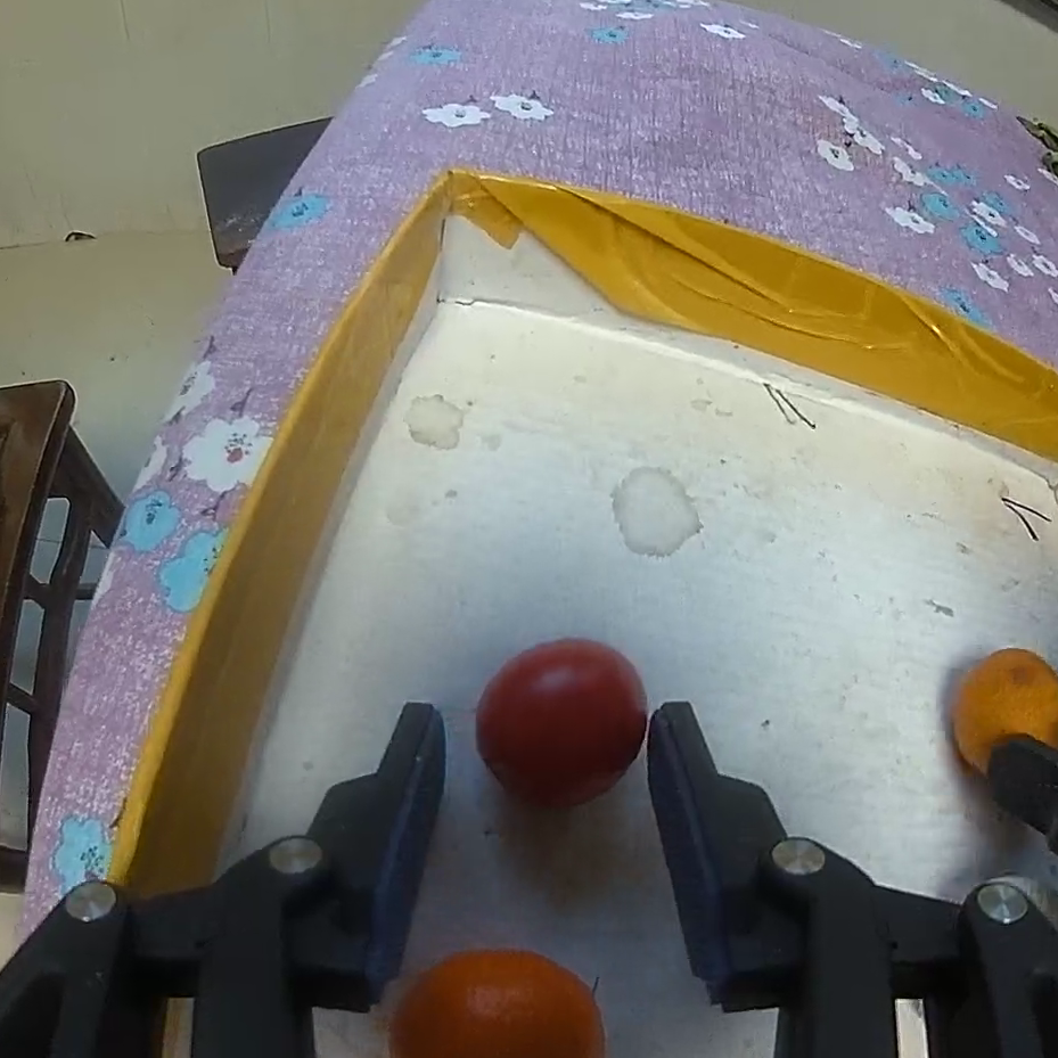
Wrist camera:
1. Identify whichever of the round red tomato-like fruit and the glossy orange mandarin lies farther from the camera.
Farther: the round red tomato-like fruit
2. I'm curious how wide the round red tomato-like fruit is. Answer in cm.
Around 3.1cm, I'd say.
